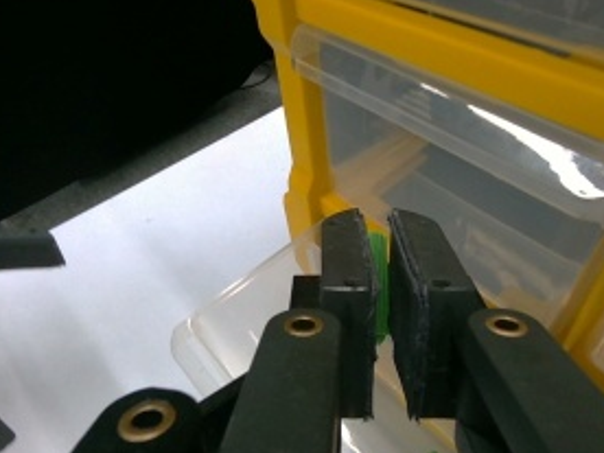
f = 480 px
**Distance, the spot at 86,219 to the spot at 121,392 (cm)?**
about 17.7 centimeters

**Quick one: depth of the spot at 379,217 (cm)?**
about 20.6 centimeters

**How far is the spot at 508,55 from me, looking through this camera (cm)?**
about 11.1 centimeters

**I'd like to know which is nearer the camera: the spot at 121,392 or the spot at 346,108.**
the spot at 346,108

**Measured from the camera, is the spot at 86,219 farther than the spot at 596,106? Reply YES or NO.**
YES

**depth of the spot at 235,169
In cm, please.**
about 44.3 centimeters

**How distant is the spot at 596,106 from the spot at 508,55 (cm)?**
about 2.4 centimeters

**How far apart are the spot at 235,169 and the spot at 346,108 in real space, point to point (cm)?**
about 26.9 centimeters

